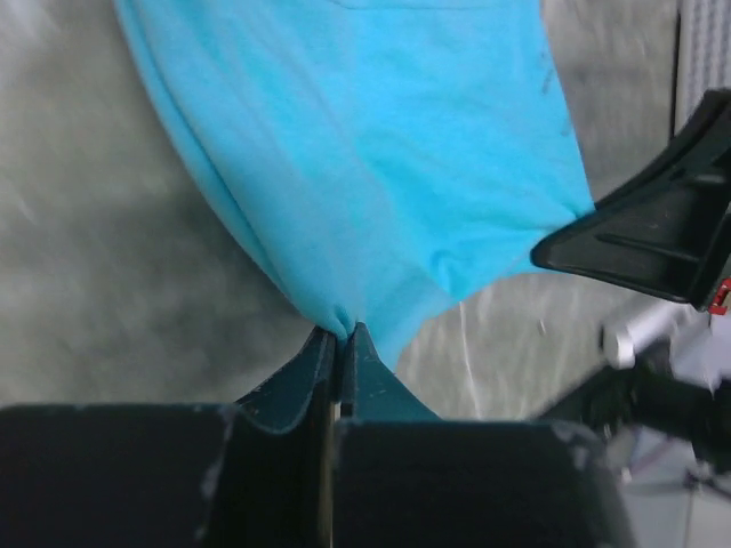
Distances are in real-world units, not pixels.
Pixel 331,250 and pixel 713,396 are 42.1cm apart.
Between pixel 729,159 and pixel 713,396, the one lying at greater depth is pixel 713,396.
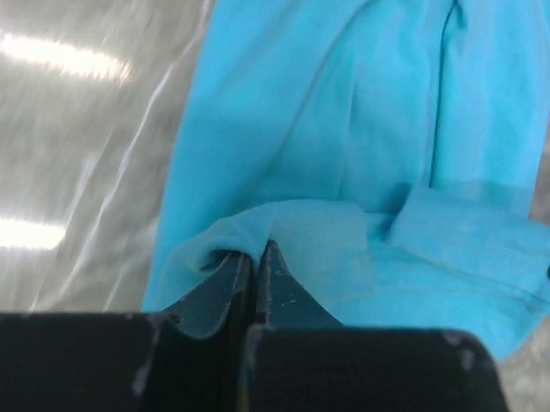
Pixel 542,167 and pixel 478,10 are 11.8cm apart.
Between pixel 140,181 and pixel 478,10, the one lying at greater depth is pixel 478,10.
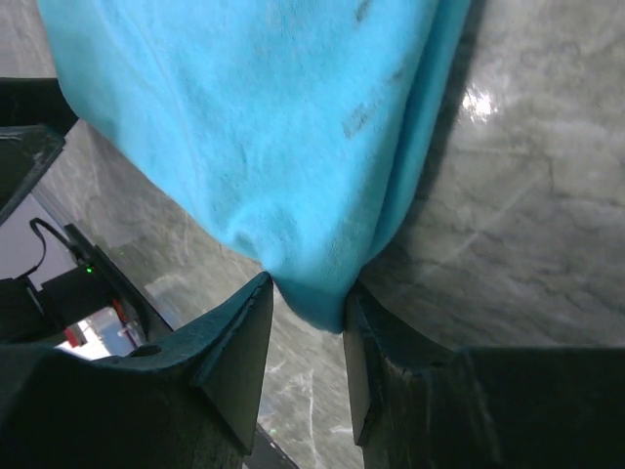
Pixel 573,292 and pixel 457,330 are 4.0cm apart.
Between pixel 402,313 and pixel 250,327, the one lying at greater depth is pixel 402,313.
